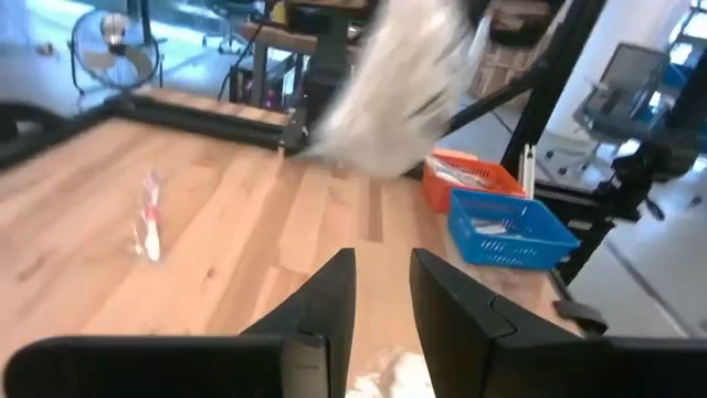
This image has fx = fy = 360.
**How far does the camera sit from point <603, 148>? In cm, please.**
353.9 cm

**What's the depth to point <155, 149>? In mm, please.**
571 mm

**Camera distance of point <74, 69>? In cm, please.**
281.0 cm

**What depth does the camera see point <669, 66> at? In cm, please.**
314.6 cm

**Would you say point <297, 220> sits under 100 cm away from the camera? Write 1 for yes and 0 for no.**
1

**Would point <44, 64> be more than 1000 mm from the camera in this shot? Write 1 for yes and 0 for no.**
1

